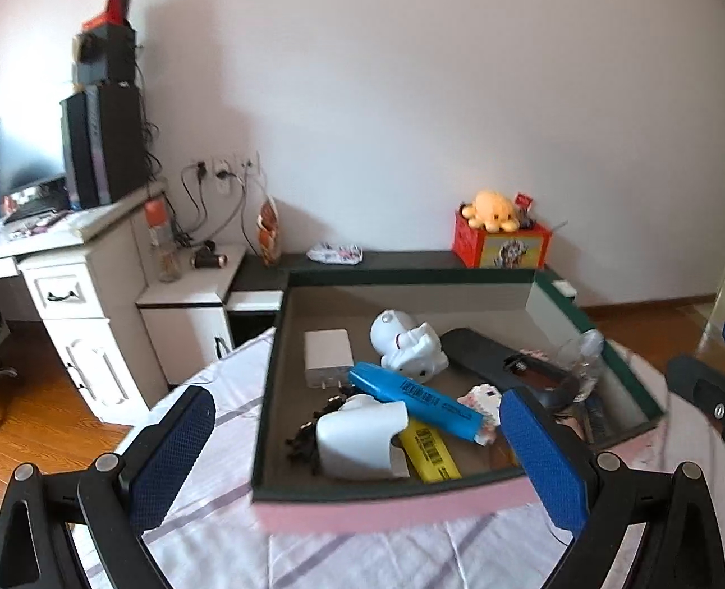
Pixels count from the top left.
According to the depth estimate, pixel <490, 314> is 37.6 cm from the camera.
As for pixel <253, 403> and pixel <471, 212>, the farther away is pixel <471, 212>.
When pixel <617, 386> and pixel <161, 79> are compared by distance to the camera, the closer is pixel <617, 386>.
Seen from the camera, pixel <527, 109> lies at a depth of 109.2 cm.
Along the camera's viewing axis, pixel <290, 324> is 33.3 cm out.
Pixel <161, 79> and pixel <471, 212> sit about 121.3 cm from each other.
